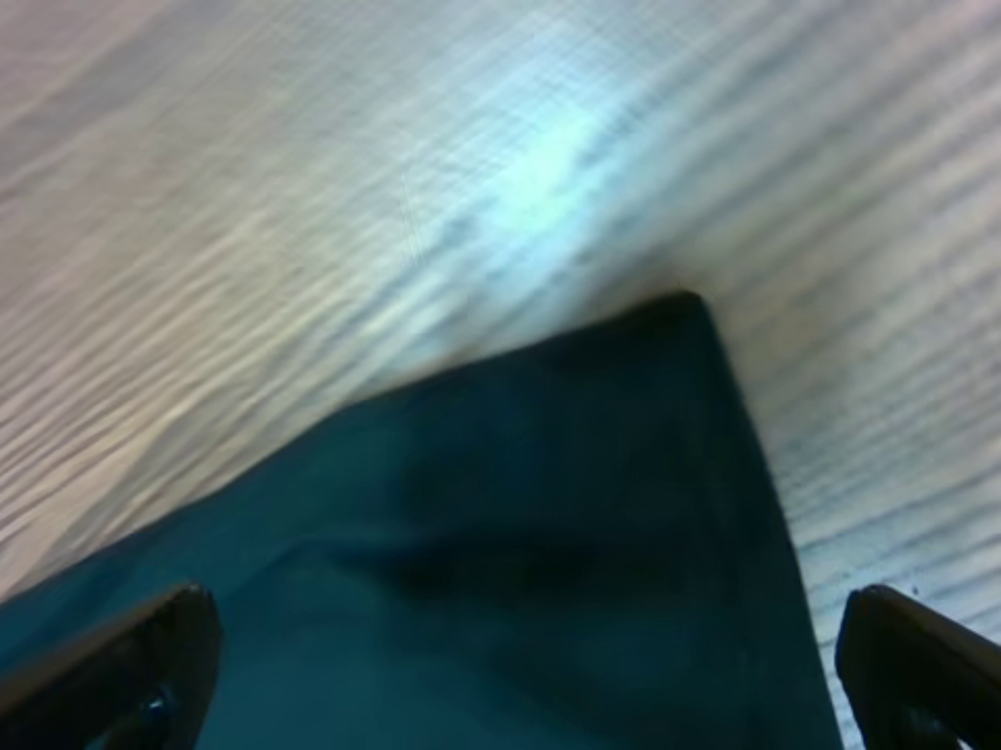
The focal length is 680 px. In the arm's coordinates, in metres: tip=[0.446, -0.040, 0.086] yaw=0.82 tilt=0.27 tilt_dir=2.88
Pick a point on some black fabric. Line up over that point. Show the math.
Black fabric: at (499, 569)
Spot straight below the gripper: (573, 436)
Error right in the picture ≈ -0.021 m
Error up in the picture ≈ -0.041 m
Picture right, in the arm's axes = (cos(yaw), sin(yaw)) = (cos(0.82), sin(0.82)) = (0.682, 0.731)
Picture up, in the arm's axes = (-sin(yaw), cos(yaw)) = (-0.731, 0.682)
Move = error right · picture right + error up · picture up = -0.021 · (0.682, 0.731) + (-0.041) · (-0.731, 0.682) = (0.016, -0.043) m
Goal = tip + move = (0.446, -0.040) + (0.016, -0.043) = (0.462, -0.083) m
Distance to move = √(0.016² + (-0.043)²) = 0.046 m
Lined up before moving (within 0.02 m)? 0.046 ≥ 0.02, so no
